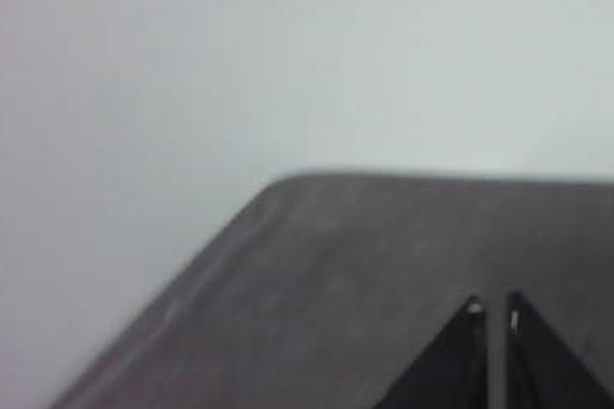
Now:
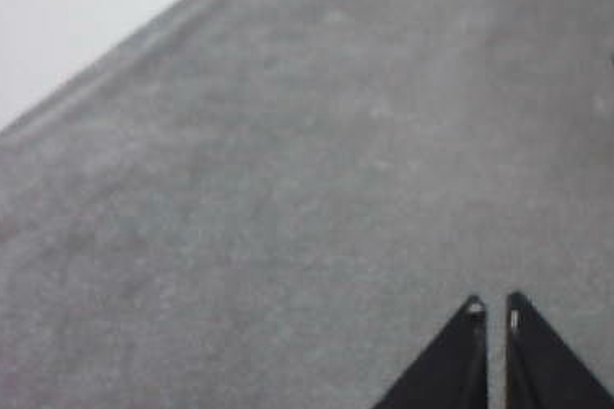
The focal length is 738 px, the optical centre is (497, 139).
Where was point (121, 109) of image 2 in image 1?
[146, 397]
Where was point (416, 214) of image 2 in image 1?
out of view
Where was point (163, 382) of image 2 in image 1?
out of view
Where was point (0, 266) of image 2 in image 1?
out of view
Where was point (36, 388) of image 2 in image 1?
out of view
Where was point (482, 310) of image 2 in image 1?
on the gripper
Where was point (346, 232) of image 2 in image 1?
out of view
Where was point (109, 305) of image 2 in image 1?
out of view
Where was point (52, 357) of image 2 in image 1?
out of view
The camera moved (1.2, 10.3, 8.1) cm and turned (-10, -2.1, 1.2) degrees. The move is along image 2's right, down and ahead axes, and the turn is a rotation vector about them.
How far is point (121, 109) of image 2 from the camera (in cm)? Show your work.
Same point in image 1: (146, 397)
Lens distortion: small
Without the rotation = (146, 397) rotated by (10, 2.1, -1.2) degrees = (197, 263)
Parallax in y = 263 - 109 = 154 px
Pixels from centre = 263 - 139 = 124 px
Depth = (focal length * move down - pixels from centre * move ahead) / parallax = (738 * 10.3 - 124 * 8.1) / 154 = (7601.4 - 1004.4) / 154 = 6597 / 154 = 42.8 cm
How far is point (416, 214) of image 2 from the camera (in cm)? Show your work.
Same point in image 1: out of view, so can't triangulate
Depth by eye: about 33.9 cm
